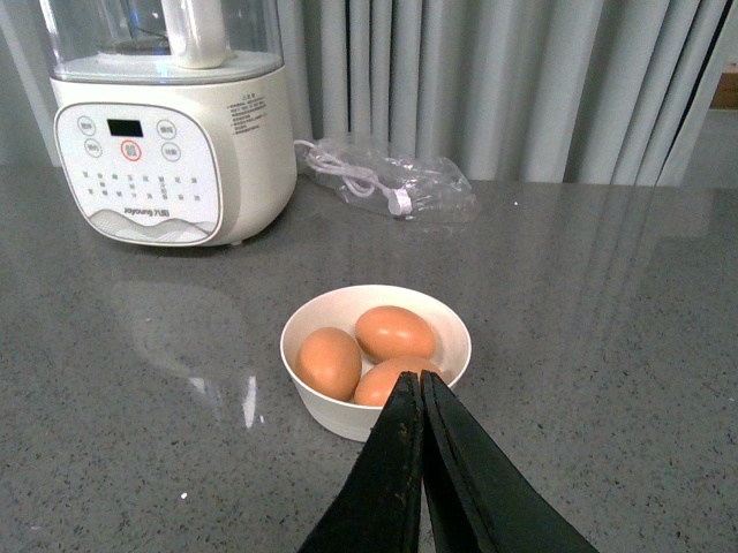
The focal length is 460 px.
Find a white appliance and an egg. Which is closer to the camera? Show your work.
White appliance: at (173, 129), depth ≈ 38.4 cm
Egg: at (329, 356), depth ≈ 28.0 cm
Comparison: 28.0 < 38.4
Closer: egg
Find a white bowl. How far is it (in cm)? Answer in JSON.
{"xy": [337, 308], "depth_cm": 32.8}
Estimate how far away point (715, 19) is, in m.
0.54
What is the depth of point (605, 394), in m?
0.31
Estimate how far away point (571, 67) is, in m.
0.59
